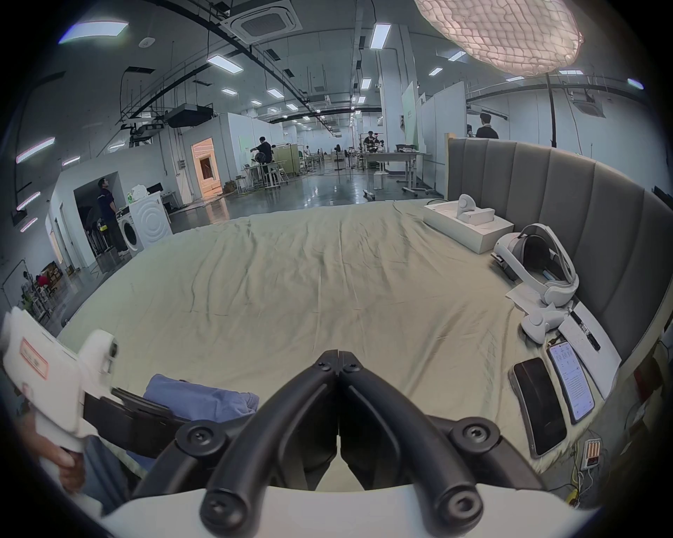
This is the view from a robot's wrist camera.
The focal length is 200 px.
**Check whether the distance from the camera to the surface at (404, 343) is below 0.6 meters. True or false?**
True

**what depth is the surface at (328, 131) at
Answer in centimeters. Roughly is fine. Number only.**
574

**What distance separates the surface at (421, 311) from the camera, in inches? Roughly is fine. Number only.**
14

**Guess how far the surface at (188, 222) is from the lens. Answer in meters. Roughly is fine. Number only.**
3.69

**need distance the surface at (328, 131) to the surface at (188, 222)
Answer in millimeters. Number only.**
5180

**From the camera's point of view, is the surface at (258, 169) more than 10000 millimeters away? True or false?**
False

